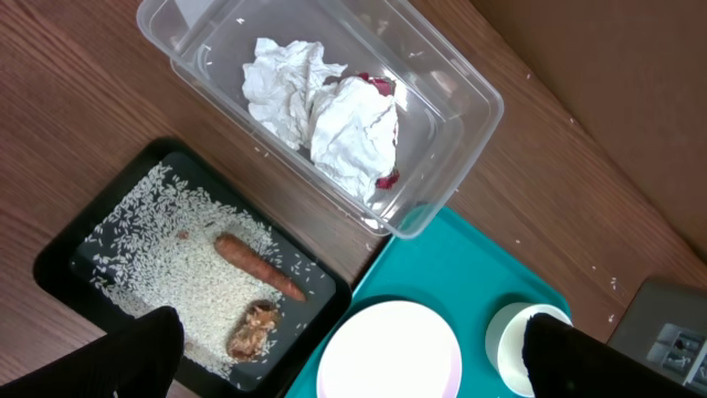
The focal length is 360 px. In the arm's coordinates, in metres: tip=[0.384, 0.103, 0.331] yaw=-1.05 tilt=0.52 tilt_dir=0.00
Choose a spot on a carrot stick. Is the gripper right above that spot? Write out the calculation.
Carrot stick: at (234, 250)
Going straight down, the gripper lands at: (275, 226)
Offset right in the picture ≈ -0.044 m
Offset up in the picture ≈ -0.023 m
Picture right, in the arm's axes = (cos(yaw), sin(yaw)) = (cos(-1.05), sin(-1.05)) = (0.498, -0.867)
Picture up, in the arm's axes = (-sin(yaw), cos(yaw)) = (0.867, 0.498)
Move = offset right × picture right + offset up × picture up = -0.044 × (0.498, -0.867) + (-0.023) × (0.867, 0.498) = (-0.042, 0.027) m
Goal = tip + move = (0.384, 0.103) + (-0.042, 0.027) = (0.342, 0.130) m
Distance to move = √((-0.042)² + 0.027²) = 0.050 m
Lined up (within 0.02 m)? 0.050 ≥ 0.02, so no
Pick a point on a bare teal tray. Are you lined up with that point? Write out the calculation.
Bare teal tray: at (447, 270)
Going straight down, the gripper lands at: (275, 226)
Offset right in the picture ≈ 0.222 m
Offset up in the picture ≈ -0.061 m
Picture right, in the arm's axes = (cos(yaw), sin(yaw)) = (cos(-1.05), sin(-1.05)) = (0.498, -0.867)
Picture up, in the arm's axes = (-sin(yaw), cos(yaw)) = (0.867, 0.498)
Move = offset right × picture right + offset up × picture up = 0.222 × (0.498, -0.867) + (-0.061) × (0.867, 0.498) = (0.058, -0.223) m
Goal = tip + move = (0.384, 0.103) + (0.058, -0.223) = (0.442, -0.120) m
Distance to move = √(0.058² + (-0.223)²) = 0.230 m
Lined up (within 0.02 m)? 0.230 ≥ 0.02, so no
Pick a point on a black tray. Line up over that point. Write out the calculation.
Black tray: at (62, 264)
Going straight down, the gripper lands at: (275, 226)
Offset right in the picture ≈ -0.213 m
Offset up in the picture ≈ -0.036 m
Picture right, in the arm's axes = (cos(yaw), sin(yaw)) = (cos(-1.05), sin(-1.05)) = (0.498, -0.867)
Picture up, in the arm's axes = (-sin(yaw), cos(yaw)) = (0.867, 0.498)
Move = offset right × picture right + offset up × picture up = -0.213 × (0.498, -0.867) + (-0.036) × (0.867, 0.498) = (-0.137, 0.167) m
Goal = tip + move = (0.384, 0.103) + (-0.137, 0.167) = (0.247, 0.270) m
Distance to move = √((-0.137)² + 0.167²) = 0.216 m
Lined up before the move (within 0.02 m)? 0.216 ≥ 0.02, so no
